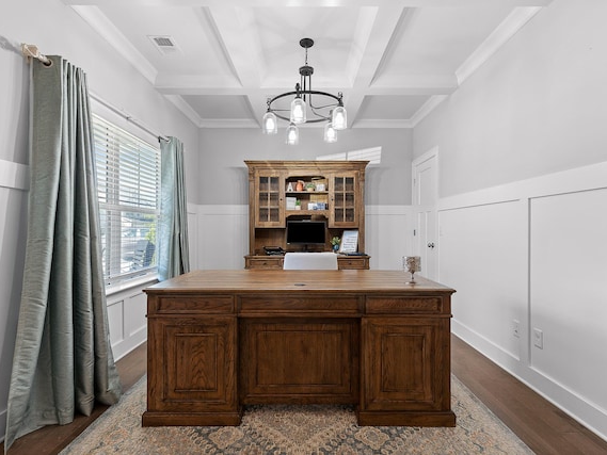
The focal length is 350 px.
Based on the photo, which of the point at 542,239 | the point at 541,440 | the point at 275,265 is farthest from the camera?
the point at 275,265

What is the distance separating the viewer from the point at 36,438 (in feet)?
6.08

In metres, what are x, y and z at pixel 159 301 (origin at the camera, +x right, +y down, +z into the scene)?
(-0.81, 0.41, 1.95)

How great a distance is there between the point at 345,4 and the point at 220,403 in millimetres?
2547

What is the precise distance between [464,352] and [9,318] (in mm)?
3379

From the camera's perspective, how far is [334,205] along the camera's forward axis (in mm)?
4735

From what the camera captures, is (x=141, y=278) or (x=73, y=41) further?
(x=141, y=278)

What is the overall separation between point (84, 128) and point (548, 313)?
3237 mm

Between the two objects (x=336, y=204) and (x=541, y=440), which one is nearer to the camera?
(x=541, y=440)

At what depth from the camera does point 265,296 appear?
1984 mm

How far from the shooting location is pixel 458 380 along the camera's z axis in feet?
8.39

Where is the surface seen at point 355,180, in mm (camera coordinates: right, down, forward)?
(710, -638, 4736)

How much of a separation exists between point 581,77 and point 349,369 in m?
2.18

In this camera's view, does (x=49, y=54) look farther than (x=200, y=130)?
No

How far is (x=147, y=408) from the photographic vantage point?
6.44ft

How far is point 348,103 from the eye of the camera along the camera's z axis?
13.3 feet

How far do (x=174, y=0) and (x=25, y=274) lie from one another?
1854 millimetres

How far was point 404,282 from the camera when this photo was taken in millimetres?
2122

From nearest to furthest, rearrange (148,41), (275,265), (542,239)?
(542,239) < (148,41) < (275,265)

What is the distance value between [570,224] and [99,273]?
294 cm

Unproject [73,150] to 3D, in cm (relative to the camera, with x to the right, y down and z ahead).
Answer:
(-139, -46, 210)

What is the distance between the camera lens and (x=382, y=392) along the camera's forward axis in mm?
1963

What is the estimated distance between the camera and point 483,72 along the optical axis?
308 centimetres
